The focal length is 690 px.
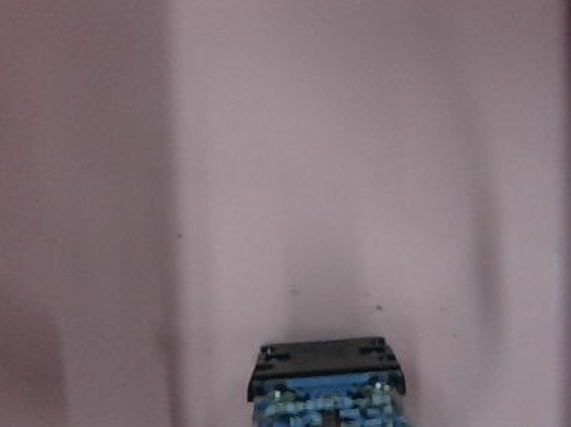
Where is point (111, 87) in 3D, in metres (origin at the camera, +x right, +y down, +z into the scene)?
(-0.042, -0.031, 0.172)

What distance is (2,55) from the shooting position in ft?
0.559

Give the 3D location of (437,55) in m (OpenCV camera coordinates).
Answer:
(0.038, -0.039, 0.172)

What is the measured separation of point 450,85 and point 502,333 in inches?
2.58

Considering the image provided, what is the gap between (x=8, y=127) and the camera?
172 mm

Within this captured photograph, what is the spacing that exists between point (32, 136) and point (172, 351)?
0.063 meters

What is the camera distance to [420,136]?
0.174 m

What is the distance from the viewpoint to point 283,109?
17.3 centimetres

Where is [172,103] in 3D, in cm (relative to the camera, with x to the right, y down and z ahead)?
(-2.8, -2.7, 17.3)

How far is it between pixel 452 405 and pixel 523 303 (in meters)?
0.033

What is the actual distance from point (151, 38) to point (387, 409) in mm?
104

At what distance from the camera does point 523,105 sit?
0.567 ft

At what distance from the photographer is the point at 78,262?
0.572 ft

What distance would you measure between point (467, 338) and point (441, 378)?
1.3cm

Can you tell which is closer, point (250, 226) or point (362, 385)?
point (362, 385)

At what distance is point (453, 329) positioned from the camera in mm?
178

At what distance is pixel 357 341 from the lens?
174 millimetres

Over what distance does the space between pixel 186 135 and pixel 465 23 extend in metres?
0.075

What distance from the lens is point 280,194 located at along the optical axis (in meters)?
0.175

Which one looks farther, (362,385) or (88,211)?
(88,211)
